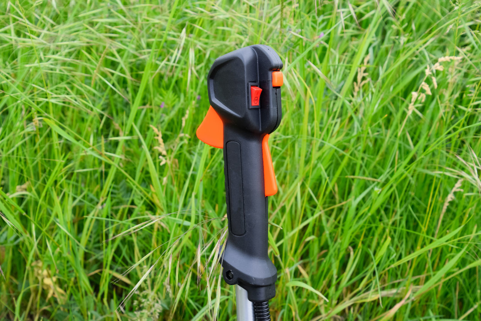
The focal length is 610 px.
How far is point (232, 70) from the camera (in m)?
0.474
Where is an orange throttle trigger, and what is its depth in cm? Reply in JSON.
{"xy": [268, 169], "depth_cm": 49.8}
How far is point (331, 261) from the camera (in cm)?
67.3
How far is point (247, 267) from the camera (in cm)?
49.7
